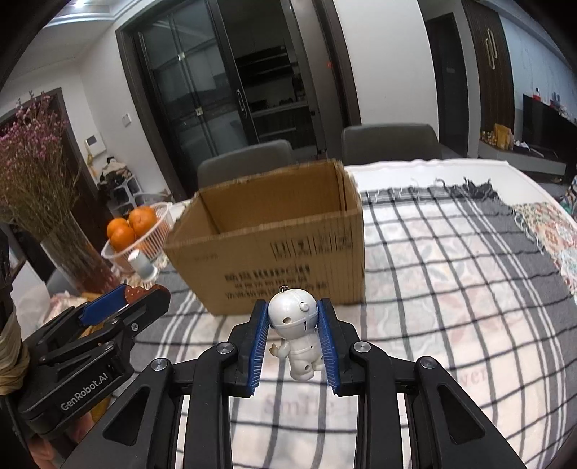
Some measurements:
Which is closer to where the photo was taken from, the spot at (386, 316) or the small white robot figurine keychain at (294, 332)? the small white robot figurine keychain at (294, 332)
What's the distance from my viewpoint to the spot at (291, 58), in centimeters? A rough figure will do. about 243 cm
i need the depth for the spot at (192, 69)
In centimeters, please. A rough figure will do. about 109 cm
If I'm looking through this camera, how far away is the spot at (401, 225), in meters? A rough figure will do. about 0.39 m
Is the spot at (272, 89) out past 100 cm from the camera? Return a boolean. true
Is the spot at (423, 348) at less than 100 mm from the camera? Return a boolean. false
